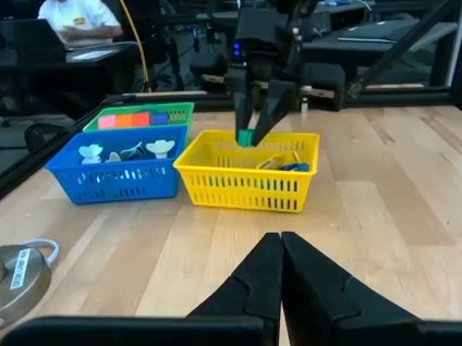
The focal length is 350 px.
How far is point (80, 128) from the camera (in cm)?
61.8
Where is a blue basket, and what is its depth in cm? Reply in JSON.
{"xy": [138, 178], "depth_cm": 40.7}
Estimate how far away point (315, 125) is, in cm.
62.5
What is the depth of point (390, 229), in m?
0.35
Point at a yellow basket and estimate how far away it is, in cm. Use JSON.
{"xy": [226, 184], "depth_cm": 37.6}
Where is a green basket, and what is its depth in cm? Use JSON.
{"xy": [180, 110], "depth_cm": 58.6}
